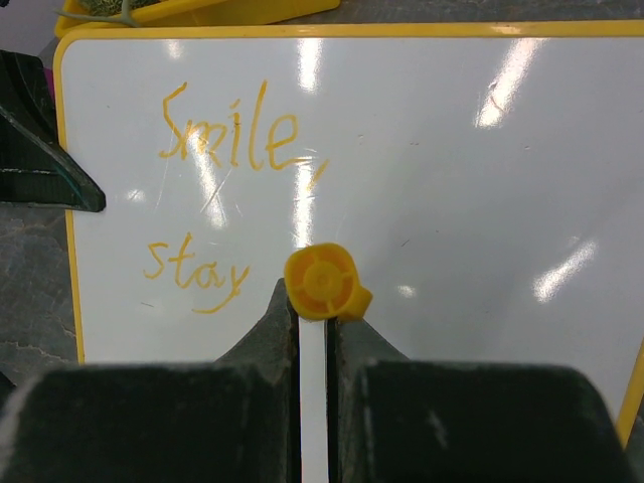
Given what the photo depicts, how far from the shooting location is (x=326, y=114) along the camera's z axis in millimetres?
196

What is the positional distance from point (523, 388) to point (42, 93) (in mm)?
344

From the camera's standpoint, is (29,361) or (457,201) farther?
(29,361)

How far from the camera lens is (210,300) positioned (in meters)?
0.246

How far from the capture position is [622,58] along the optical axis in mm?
148

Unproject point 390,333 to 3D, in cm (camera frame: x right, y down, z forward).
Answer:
(3.7, 4.8, 20.6)

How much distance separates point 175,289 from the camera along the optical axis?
0.255 metres

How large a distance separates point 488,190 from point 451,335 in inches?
2.87

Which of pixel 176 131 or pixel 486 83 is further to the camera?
pixel 176 131

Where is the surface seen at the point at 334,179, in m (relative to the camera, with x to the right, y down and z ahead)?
(0.007, -0.032, 0.201)

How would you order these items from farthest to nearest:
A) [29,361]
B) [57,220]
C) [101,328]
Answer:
[57,220] > [29,361] > [101,328]

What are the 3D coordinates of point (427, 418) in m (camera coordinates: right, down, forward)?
(0.009, 0.016, 0.035)

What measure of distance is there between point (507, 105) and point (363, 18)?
35.5 cm

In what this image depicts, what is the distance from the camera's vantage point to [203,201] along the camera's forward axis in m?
0.233

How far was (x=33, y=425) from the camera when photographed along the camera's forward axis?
0.033 metres

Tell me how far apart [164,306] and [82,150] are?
0.117m

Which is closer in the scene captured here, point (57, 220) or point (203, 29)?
point (203, 29)

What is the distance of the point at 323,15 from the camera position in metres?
0.474

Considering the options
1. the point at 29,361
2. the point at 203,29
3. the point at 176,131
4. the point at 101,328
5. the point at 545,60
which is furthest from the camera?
the point at 29,361

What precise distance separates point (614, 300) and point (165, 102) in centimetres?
24.9

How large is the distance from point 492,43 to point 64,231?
451 millimetres

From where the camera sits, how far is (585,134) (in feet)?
0.516

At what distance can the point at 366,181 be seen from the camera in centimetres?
19.5
